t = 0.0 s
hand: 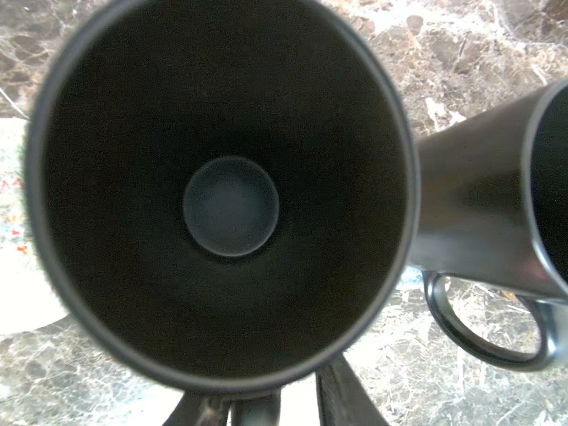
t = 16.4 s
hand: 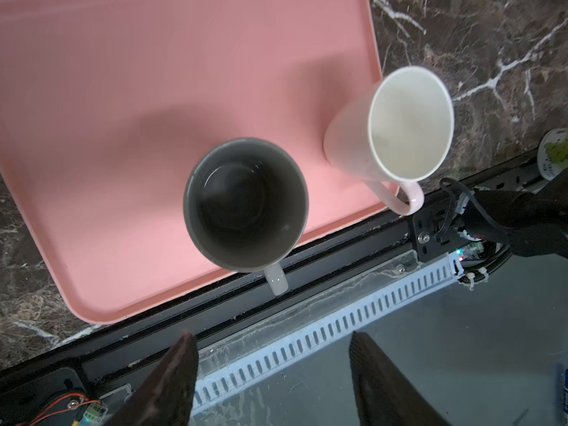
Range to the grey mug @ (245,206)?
roughly 0.261 m
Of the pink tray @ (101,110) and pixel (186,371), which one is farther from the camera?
the pink tray @ (101,110)
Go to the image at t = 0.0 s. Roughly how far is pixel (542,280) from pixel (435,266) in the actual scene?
roughly 0.049 m
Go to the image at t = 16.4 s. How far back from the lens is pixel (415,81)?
roughly 0.196 m
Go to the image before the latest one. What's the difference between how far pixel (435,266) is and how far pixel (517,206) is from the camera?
roughly 0.051 m
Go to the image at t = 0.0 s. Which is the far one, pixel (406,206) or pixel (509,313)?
pixel (509,313)
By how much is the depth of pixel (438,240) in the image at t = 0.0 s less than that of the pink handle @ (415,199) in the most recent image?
0.098 m
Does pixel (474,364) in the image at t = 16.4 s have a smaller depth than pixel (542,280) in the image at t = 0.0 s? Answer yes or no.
no
